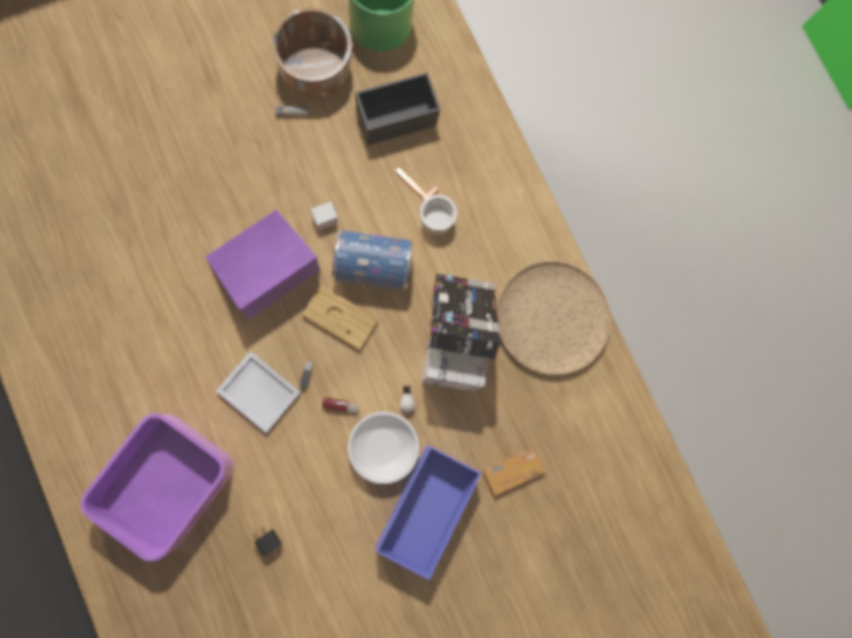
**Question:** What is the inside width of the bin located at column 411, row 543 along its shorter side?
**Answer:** 3.0 inches

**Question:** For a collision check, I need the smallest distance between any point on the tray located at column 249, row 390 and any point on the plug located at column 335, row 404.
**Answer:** 1.3 inches

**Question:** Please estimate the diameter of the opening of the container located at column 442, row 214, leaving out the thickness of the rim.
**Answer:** 1.9 inches

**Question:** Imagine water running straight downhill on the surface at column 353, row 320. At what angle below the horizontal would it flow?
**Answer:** 0°

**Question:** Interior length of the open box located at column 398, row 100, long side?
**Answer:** 4.2 inches

